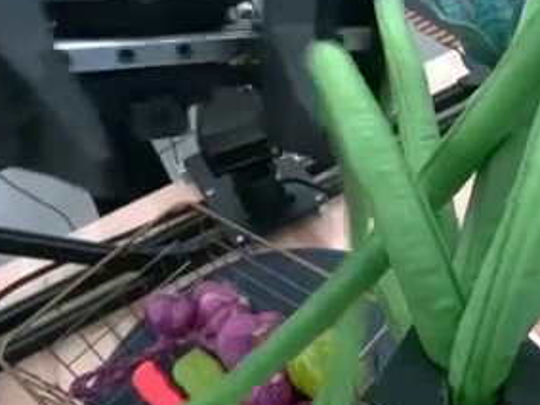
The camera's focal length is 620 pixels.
1. Along the viewing direction, how far away is point (x=195, y=195)? [cm] Tell me briefly.
Close to 85.3 cm.
2. Point (x=497, y=106) or point (x=235, y=113), farther from camera? Tell me briefly.
point (x=235, y=113)
3. Say whether point (x=456, y=71) is located less than 190 cm from the camera that shot this. (yes/no)
Yes.
4. distance point (x=497, y=106) and point (x=6, y=14)
[cm] Tell me briefly.
Somewhere around 15.3 cm.
5. Point (x=6, y=14) is it farther from camera than point (x=258, y=232)? (yes/no)
No.
6. How far is point (x=46, y=167) to point (x=456, y=71)? [cm] Answer in a sentence.
I'd say 79.8 cm.
7. I'd like the distance from the camera to point (x=46, y=167). [cm] Tell me briefly.
Close to 19.3 cm.
